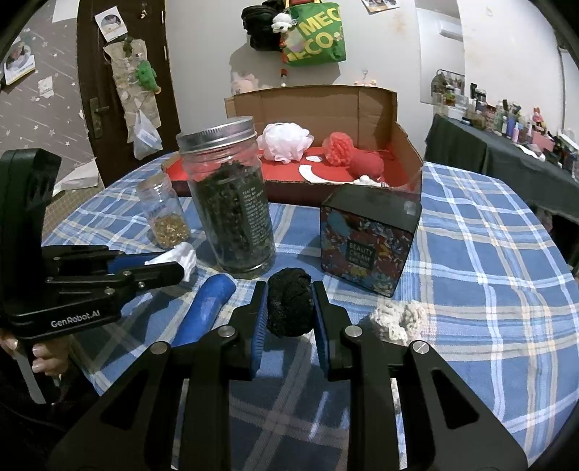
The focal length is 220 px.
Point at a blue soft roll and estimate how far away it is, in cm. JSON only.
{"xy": [206, 312], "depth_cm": 14.8}
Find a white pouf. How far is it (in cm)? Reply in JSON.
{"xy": [286, 141], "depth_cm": 36.3}
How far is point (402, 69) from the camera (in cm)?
88.8
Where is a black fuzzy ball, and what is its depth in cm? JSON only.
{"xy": [290, 303], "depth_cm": 10.7}
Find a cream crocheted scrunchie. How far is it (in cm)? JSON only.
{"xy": [402, 319], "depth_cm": 12.0}
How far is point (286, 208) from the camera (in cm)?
25.7
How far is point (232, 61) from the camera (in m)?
1.135
